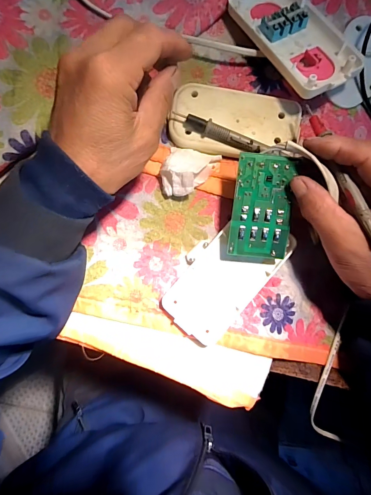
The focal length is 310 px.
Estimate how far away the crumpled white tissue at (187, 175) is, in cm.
27.7
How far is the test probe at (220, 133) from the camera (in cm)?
26.9
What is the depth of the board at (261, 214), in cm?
25.9
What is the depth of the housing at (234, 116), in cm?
27.6
